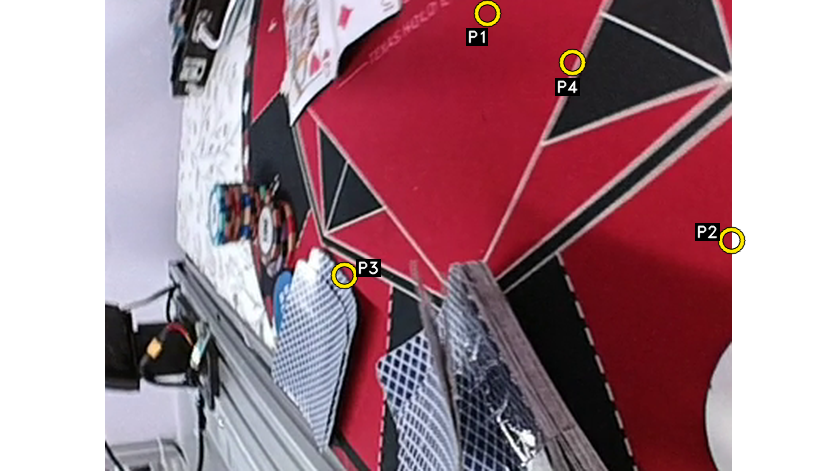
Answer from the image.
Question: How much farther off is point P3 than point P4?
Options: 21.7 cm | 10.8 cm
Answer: 10.8 cm

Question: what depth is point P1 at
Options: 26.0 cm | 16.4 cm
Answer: 16.4 cm

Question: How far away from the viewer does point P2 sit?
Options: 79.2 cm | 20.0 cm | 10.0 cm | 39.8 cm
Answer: 10.0 cm

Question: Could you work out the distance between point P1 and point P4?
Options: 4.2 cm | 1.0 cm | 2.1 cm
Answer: 4.2 cm

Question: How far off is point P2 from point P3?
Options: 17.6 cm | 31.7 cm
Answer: 17.6 cm

